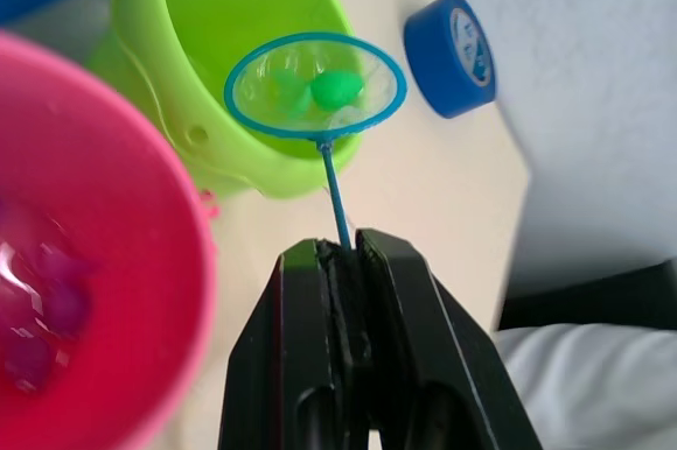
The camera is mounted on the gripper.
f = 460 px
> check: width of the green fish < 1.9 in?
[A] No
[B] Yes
[B]
